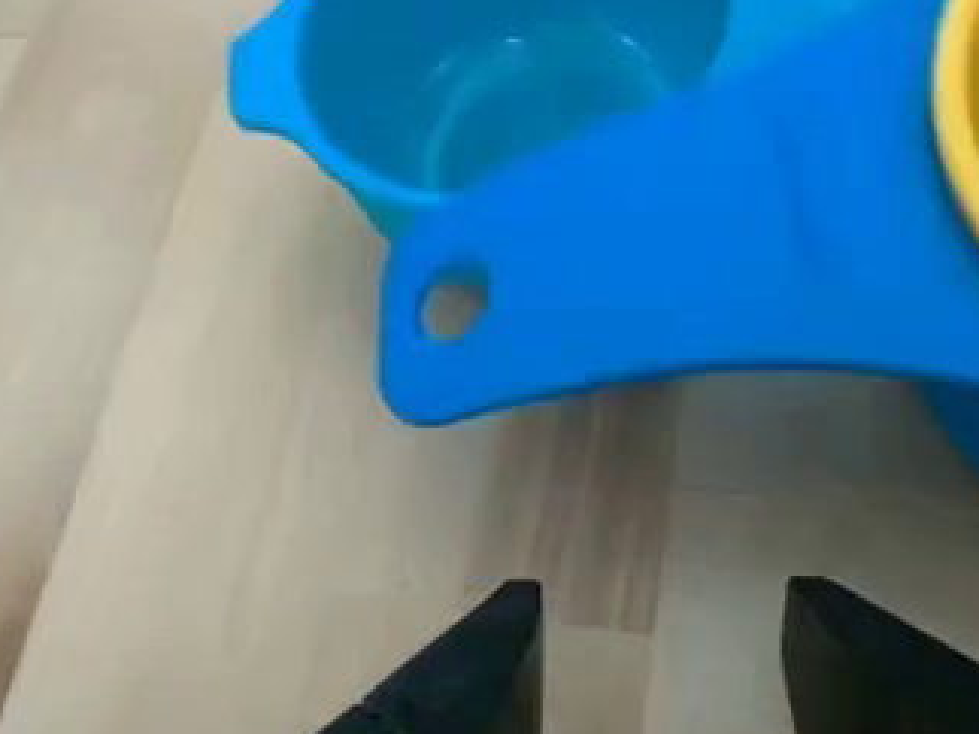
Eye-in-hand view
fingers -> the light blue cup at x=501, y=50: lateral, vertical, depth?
Shift 0.022 m to the left, 0.060 m up and 0.077 m forward.

